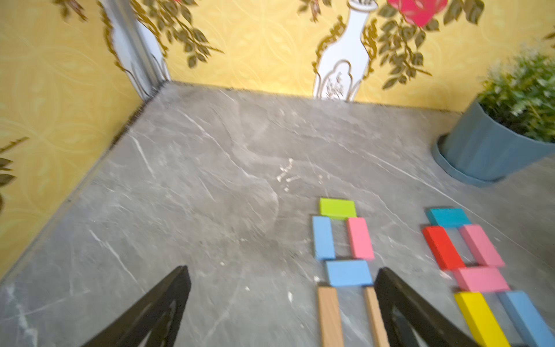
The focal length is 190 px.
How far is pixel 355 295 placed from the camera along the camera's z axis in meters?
0.275

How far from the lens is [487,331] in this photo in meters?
0.244

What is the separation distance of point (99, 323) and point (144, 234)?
4.22 inches

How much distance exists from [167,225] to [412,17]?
0.633 metres

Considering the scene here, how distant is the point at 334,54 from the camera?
1.619 ft

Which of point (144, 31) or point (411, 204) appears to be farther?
point (144, 31)

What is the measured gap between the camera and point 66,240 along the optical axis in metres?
0.295

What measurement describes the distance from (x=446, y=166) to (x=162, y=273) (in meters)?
0.547

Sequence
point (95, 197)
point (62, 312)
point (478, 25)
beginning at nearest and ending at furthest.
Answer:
1. point (62, 312)
2. point (95, 197)
3. point (478, 25)

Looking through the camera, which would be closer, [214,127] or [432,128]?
[214,127]

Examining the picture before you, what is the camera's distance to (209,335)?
23.9 centimetres

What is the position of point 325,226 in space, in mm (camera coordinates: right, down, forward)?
(77, 88, 315)

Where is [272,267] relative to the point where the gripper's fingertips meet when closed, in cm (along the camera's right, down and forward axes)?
(-0.9, 8.8, 19.3)

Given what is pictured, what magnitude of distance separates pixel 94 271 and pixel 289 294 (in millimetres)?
277

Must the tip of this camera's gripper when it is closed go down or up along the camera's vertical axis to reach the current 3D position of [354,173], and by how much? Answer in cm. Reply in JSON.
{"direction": "up", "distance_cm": 4.1}

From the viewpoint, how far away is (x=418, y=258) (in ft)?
1.006

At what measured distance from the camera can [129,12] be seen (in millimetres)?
447

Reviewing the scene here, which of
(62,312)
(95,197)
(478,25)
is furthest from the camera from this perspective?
(478,25)

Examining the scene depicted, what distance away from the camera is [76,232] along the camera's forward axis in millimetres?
304

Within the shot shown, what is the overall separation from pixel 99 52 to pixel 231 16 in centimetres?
29.4

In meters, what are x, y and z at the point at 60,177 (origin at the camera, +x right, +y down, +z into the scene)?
(-0.404, 0.015, 0.358)

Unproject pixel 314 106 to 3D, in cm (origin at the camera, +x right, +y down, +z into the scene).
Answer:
(9.6, -15.8, 52.7)

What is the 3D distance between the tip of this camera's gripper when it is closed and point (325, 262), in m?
0.217

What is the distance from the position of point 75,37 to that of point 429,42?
0.749m

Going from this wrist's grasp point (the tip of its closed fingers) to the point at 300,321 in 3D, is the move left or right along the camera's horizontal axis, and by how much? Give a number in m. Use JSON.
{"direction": "right", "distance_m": 0.028}

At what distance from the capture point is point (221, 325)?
0.246 m

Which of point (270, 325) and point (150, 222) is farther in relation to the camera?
point (150, 222)
